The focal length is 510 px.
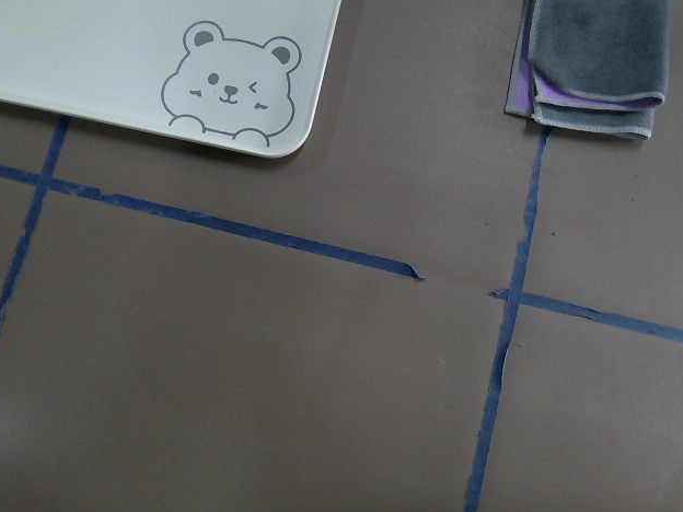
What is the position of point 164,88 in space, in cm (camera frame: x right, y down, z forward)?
(-14.9, -14.2, 42.7)

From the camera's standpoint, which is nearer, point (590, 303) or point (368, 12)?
point (590, 303)

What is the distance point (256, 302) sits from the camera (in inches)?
15.96

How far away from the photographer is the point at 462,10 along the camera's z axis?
17.36 inches

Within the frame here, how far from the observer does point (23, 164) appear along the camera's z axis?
1.369 feet

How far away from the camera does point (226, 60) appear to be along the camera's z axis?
431 mm

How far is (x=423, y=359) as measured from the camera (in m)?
0.401

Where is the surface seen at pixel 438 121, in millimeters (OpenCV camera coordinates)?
(82, -113, 427)

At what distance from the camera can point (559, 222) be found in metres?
0.417

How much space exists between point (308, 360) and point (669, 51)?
0.409 m

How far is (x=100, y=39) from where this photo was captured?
0.432 m

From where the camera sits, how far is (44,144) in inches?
16.52

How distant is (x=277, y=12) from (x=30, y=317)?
32.5 cm

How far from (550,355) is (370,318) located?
0.145 m

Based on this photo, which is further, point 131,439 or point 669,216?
point 669,216

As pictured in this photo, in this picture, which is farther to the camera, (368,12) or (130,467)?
(368,12)

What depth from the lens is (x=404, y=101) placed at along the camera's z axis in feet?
1.408

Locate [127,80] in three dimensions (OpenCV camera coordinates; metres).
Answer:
(-0.181, -0.149, 0.427)

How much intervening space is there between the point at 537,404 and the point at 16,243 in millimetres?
436

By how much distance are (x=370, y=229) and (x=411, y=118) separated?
0.101 metres

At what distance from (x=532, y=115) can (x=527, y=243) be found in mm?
106
